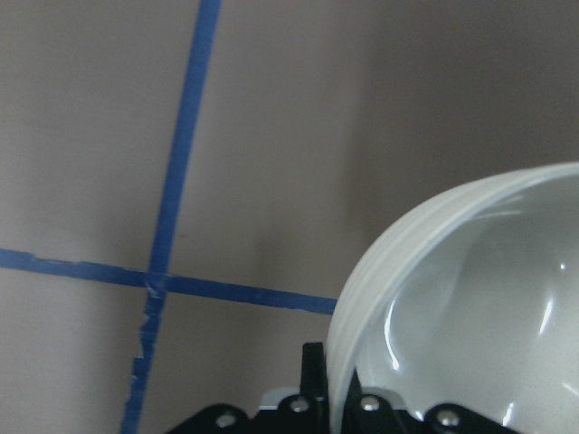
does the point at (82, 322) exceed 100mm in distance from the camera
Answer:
yes
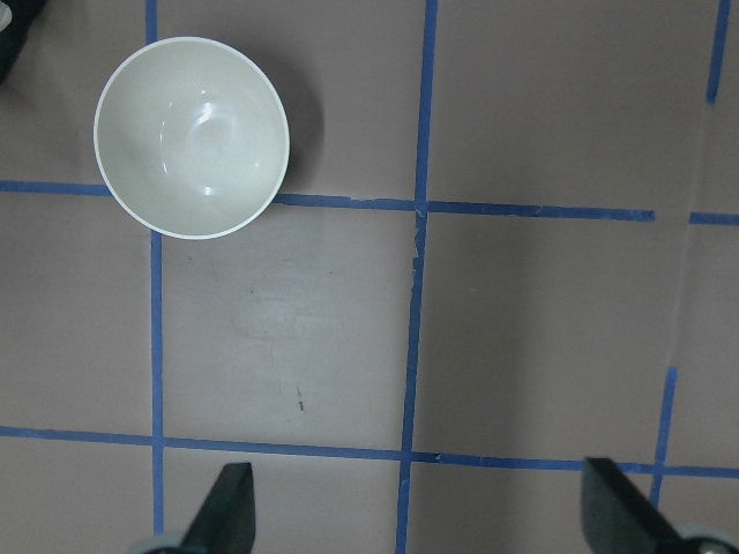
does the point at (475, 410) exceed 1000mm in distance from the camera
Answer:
no
